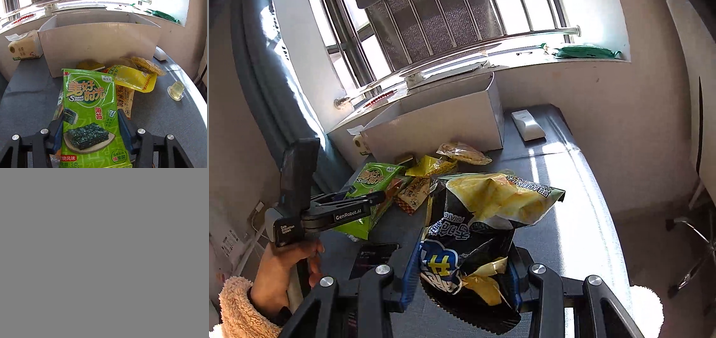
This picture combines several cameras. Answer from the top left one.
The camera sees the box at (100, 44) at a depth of 20.4 cm.
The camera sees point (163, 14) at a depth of 44.4 cm.
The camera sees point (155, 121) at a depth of 17.2 cm.
